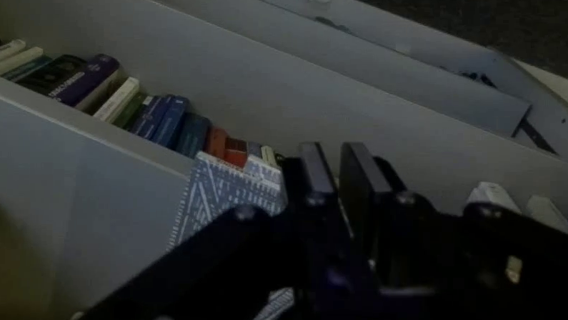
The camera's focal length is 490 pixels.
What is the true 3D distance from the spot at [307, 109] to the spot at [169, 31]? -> Best guess: 8.7 inches.
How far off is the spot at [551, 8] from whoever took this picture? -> The spot at [551, 8] sits about 51.3 inches away.
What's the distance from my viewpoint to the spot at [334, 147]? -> Depth: 27.1 inches.
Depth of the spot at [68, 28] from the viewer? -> About 26.9 inches from the camera.
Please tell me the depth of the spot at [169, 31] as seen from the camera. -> 26.1 inches or so.
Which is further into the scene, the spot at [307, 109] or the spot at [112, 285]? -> The farther one is the spot at [307, 109].
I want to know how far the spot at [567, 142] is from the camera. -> Depth: 31.3 inches.
